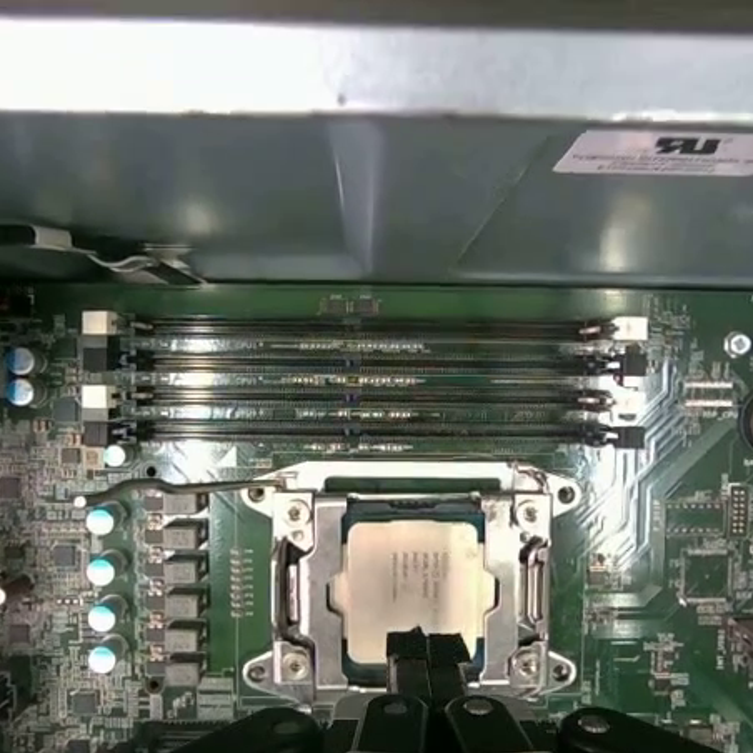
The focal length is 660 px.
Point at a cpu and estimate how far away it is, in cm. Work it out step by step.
Location: (410, 575)
Edges: (328, 595), (494, 586)
Size in the image = √((494 − 328)² + (595 − 586)²) = 166 px
Actual size ≈ 5.0 cm
Depth = focal length × actual size ÷ size in the image = 660 × 5.0 ÷ 166 = 19.9 cm
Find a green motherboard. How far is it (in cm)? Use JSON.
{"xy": [685, 502], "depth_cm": 20.7}
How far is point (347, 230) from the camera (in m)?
0.14
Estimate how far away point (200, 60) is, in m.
0.05
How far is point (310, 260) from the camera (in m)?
0.18
